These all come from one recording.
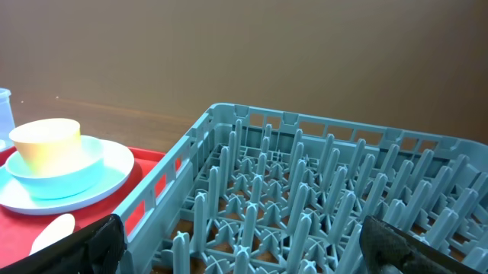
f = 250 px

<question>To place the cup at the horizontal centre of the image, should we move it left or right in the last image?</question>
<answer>right</answer>
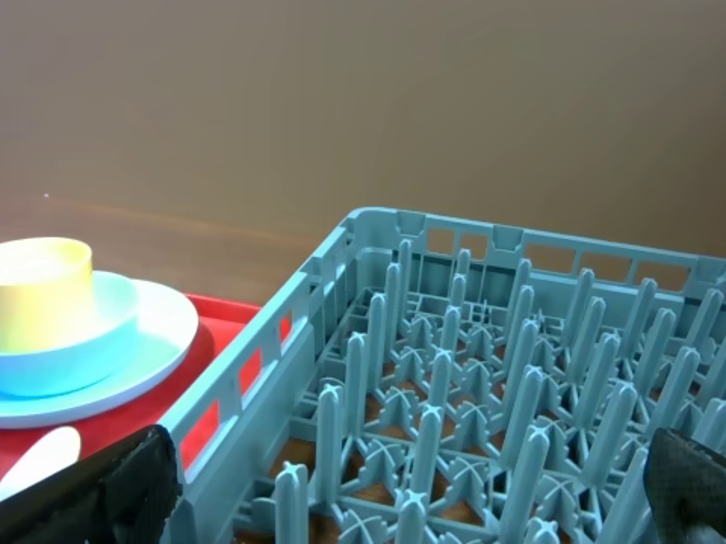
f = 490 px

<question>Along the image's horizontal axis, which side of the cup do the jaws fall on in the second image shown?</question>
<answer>right</answer>
